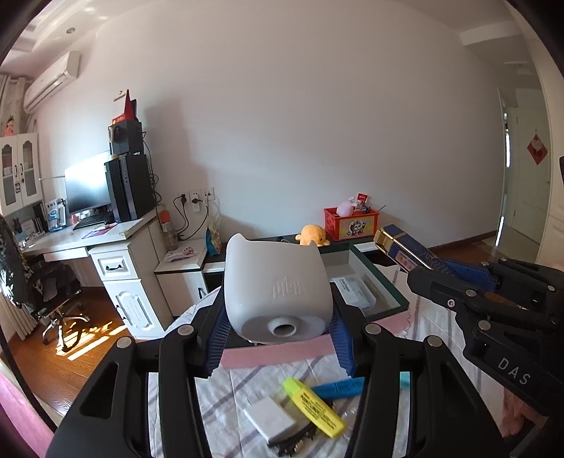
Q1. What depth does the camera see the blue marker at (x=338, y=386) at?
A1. 209 millimeters.

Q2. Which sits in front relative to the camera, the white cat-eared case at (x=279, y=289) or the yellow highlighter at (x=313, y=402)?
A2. The white cat-eared case.

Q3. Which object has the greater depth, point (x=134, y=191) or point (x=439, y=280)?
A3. Point (x=134, y=191).

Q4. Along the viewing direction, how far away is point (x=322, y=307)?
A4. 83 millimeters.

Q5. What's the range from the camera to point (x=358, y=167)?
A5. 1449 millimeters.

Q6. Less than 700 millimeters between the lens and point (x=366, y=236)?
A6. No.

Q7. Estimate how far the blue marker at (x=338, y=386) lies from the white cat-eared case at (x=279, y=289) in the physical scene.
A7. 222 millimeters.

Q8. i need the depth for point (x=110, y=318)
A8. 1247 millimeters.

